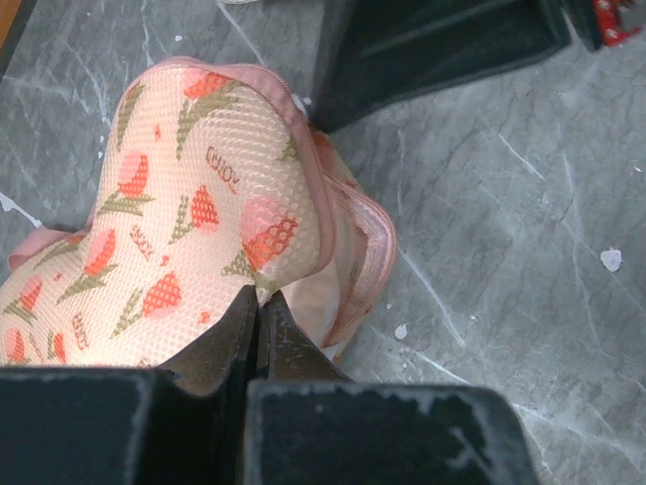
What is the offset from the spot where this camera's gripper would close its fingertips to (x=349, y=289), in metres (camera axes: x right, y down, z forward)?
(0.029, -0.001, 0.011)

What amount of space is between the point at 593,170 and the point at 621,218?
1.04 inches

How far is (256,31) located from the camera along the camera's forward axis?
259 mm

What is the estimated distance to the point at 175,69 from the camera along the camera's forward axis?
169 millimetres

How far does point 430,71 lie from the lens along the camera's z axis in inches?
5.47

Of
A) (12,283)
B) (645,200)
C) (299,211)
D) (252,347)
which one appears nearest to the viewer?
(252,347)

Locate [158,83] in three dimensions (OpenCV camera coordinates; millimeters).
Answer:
(-68, -66, 174)

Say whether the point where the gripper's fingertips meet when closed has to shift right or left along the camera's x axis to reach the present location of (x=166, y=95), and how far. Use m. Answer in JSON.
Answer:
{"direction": "left", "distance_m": 0.044}

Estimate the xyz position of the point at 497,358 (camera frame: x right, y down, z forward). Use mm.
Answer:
(90, 60, 233)

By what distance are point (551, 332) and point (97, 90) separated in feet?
1.02

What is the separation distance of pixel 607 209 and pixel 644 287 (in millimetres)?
40

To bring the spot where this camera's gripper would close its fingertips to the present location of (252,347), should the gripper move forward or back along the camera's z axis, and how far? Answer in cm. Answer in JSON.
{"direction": "back", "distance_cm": 5.1}

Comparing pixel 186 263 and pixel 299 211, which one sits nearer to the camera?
pixel 299 211

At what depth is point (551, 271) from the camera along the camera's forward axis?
0.23 metres

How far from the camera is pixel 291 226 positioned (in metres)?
0.14

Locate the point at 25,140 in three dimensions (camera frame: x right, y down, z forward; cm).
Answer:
(-21.8, -7.4, 29.9)

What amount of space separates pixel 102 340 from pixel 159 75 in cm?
12.0

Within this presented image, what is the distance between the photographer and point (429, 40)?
13.0 centimetres

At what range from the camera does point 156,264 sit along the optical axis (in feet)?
0.60

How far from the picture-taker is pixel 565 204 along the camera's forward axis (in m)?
0.23

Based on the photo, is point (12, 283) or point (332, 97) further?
point (12, 283)

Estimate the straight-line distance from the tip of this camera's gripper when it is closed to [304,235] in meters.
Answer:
0.03

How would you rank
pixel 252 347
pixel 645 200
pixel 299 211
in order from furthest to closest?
pixel 645 200, pixel 299 211, pixel 252 347

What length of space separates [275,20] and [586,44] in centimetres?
18.9

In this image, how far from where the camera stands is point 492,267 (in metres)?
0.23

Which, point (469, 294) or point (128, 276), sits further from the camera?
point (469, 294)

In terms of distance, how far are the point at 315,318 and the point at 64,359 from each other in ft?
0.47
